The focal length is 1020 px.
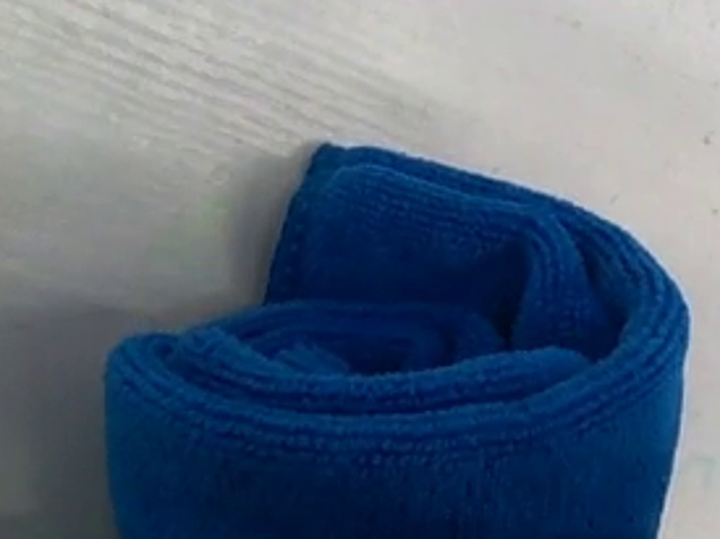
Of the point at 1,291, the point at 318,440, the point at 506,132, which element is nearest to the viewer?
the point at 318,440

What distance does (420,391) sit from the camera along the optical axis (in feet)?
0.392

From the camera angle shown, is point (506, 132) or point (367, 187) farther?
point (506, 132)

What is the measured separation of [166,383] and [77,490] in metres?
0.051

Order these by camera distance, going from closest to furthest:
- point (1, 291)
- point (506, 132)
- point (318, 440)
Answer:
1. point (318, 440)
2. point (1, 291)
3. point (506, 132)

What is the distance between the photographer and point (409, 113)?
0.182m

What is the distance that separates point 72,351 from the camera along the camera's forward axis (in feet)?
0.529

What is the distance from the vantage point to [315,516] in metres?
0.116

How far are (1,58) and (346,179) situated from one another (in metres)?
0.051

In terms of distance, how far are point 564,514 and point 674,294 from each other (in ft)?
0.120

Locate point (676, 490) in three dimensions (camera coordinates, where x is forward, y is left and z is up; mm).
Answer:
(234, -76, -53)

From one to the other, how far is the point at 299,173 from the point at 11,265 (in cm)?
4.7

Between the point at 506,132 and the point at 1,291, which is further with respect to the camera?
the point at 506,132

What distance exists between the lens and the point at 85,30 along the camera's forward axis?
0.508ft

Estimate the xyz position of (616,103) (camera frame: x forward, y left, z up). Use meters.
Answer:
(0.204, -0.051, 0.033)

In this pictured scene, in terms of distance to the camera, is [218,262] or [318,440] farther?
[218,262]

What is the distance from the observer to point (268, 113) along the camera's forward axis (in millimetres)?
170

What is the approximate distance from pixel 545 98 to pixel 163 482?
0.360 ft

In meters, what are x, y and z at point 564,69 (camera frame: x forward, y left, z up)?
(0.196, -0.039, 0.038)

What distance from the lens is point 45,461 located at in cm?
16.2

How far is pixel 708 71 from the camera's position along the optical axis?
21.5 cm

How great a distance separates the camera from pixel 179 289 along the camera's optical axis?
0.550 ft
